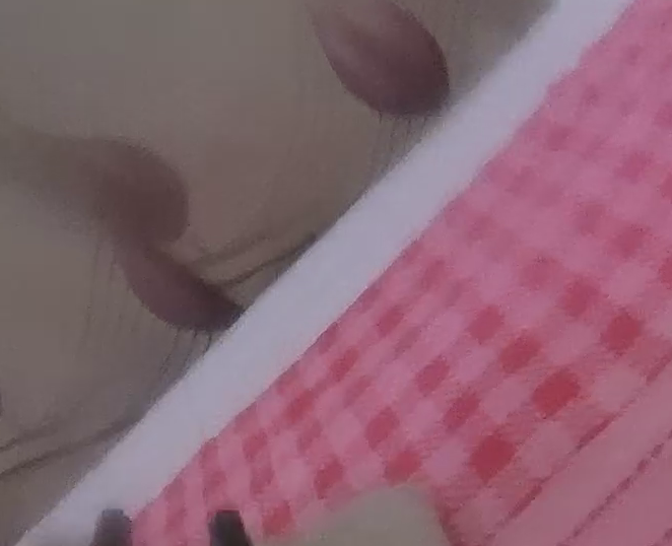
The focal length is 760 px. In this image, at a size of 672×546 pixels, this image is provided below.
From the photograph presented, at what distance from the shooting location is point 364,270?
34.8cm

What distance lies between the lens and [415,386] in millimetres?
263

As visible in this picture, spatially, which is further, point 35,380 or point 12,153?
point 35,380

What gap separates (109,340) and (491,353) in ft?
0.801

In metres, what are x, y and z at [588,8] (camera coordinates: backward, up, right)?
(-0.358, 0.135, 0.133)

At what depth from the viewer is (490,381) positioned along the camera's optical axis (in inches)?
9.29

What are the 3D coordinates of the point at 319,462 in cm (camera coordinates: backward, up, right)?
(-27.0, -6.8, -0.5)

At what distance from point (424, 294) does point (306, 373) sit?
64 millimetres

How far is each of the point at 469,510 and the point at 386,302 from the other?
12.5 centimetres

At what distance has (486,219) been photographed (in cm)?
30.2

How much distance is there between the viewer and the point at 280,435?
0.302 m

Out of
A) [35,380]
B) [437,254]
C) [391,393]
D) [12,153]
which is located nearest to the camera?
[391,393]

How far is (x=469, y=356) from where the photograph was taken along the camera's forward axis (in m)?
0.252

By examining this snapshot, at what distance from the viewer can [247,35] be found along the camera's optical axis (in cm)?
36.1

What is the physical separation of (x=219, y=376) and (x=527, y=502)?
0.215 meters

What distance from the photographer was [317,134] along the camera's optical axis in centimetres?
38.6

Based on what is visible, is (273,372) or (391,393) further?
(273,372)

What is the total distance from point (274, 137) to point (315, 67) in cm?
4.3

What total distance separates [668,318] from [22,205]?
314mm

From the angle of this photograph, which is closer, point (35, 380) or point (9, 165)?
point (9, 165)

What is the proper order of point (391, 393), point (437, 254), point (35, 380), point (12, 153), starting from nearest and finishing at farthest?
1. point (391, 393)
2. point (437, 254)
3. point (12, 153)
4. point (35, 380)

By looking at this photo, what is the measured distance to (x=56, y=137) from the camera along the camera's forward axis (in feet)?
1.062

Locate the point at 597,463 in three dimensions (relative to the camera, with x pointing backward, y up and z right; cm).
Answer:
(-18.3, -4.6, 6.9)
